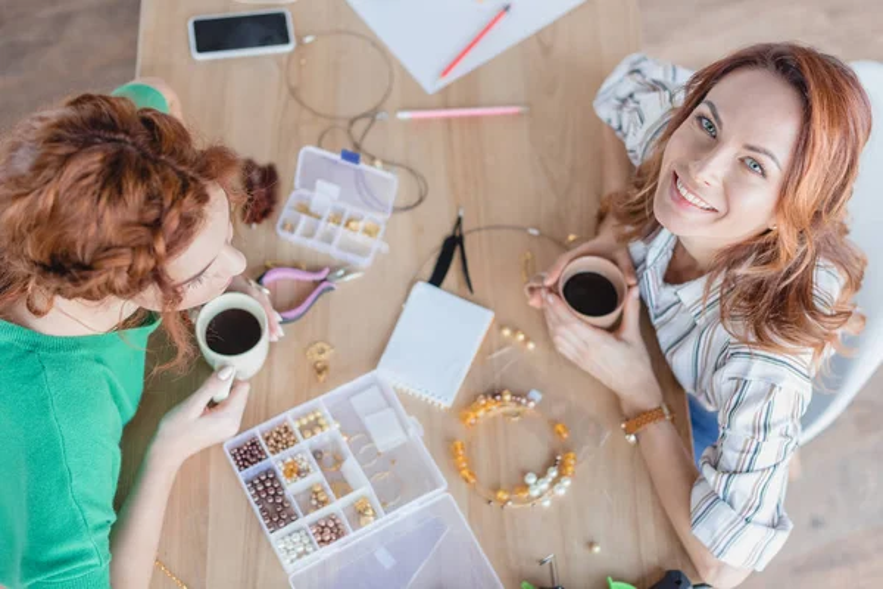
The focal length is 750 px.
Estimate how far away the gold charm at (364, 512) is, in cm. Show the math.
Edges: (360, 497), (368, 524)
Real size ≈ 3.9 cm
Size in pixels = √((368 - 360)² + (524 - 497)²) = 28 px
Depth = focal length × real size / size in pixels = 750 × 3.9 / 28 = 104.5 cm
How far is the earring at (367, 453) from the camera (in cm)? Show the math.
Edges: (364, 444), (376, 465)
Real size ≈ 3.5 cm
Size in pixels = √((376 - 364)² + (465 - 444)²) = 24 px
Depth = focal length × real size / size in pixels = 750 × 3.5 / 24 = 109.4 cm
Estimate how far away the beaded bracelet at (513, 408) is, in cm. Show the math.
Edges: (450, 452), (576, 453)
Real size ≈ 18.1 cm
Size in pixels = √((576 - 450)² + (453 - 452)²) = 126 px
Depth = focal length × real size / size in pixels = 750 × 18.1 / 126 = 107.7 cm
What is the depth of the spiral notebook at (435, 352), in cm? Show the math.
Edges: (456, 295), (413, 395)
Real size ≈ 16.8 cm
Size in pixels = √((456 - 413)² + (395 - 295)²) = 109 px
Depth = focal length × real size / size in pixels = 750 × 16.8 / 109 = 115.6 cm
